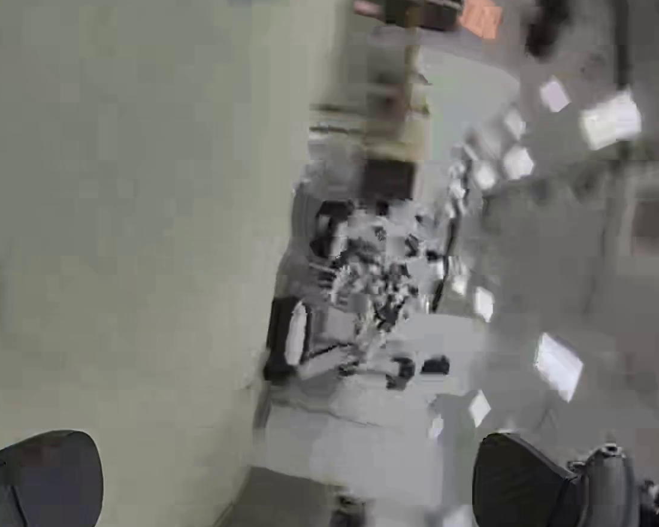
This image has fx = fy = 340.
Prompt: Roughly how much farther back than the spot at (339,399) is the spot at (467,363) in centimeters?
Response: ~230cm.

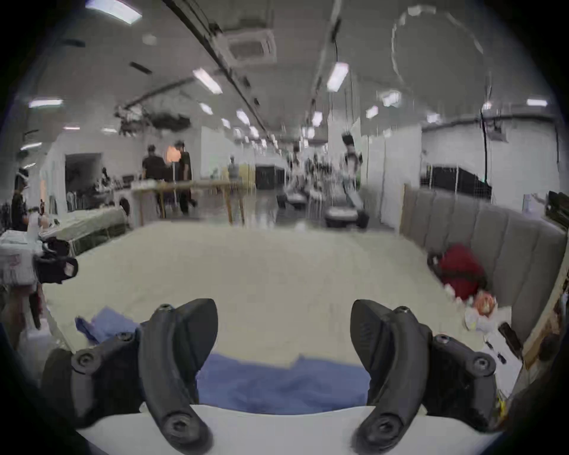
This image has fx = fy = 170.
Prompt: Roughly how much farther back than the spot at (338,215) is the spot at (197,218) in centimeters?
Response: ~86cm.

